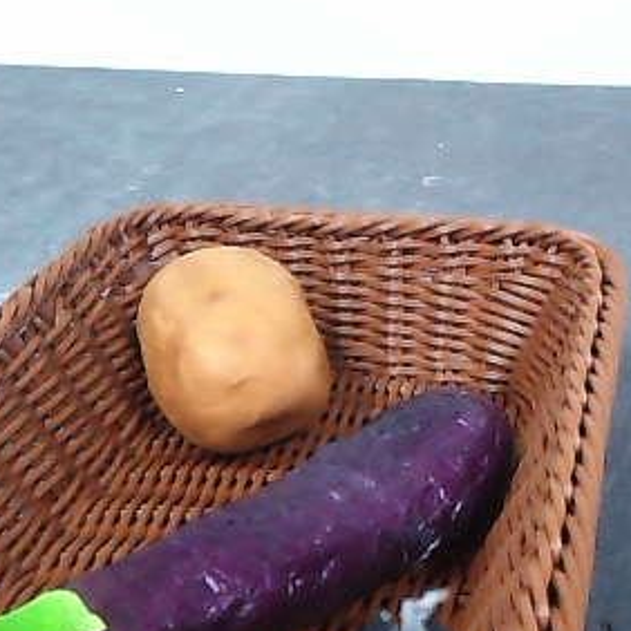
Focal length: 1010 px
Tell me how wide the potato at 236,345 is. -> 5.5 centimetres
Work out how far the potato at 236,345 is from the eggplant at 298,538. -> 7.9 centimetres
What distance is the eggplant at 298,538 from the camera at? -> 24.5 centimetres
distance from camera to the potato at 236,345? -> 29.9 centimetres
